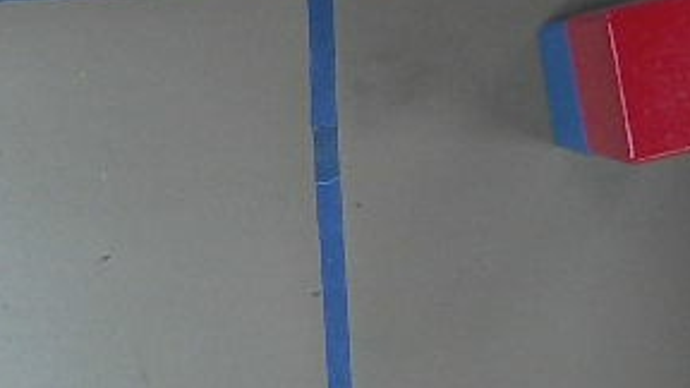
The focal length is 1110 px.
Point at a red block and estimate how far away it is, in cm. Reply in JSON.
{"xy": [667, 75], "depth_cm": 35.5}
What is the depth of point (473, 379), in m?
0.474
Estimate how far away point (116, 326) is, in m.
0.466
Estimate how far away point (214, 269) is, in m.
0.462
